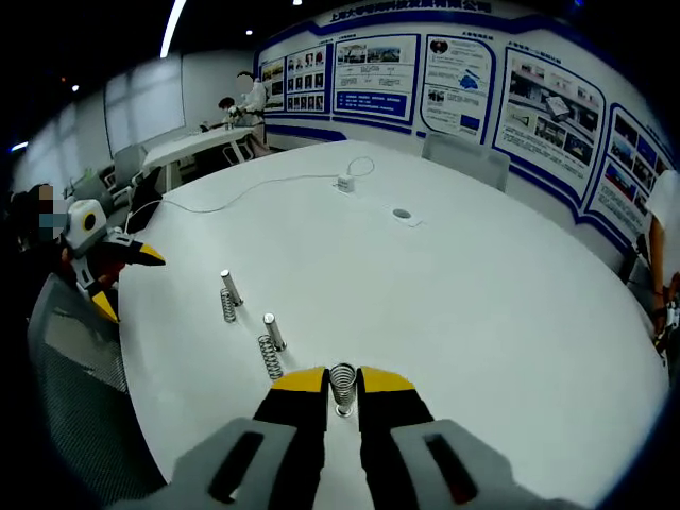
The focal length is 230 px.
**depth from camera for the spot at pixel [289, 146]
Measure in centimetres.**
About 358.2 centimeters.

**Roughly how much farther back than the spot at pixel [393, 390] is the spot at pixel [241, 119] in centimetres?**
About 192.3 centimeters.

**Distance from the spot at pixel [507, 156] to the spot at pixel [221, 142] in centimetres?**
About 225.0 centimeters.

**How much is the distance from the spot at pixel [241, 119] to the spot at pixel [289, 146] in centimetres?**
About 165.7 centimeters.

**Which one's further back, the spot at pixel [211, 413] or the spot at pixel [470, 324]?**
The spot at pixel [470, 324].

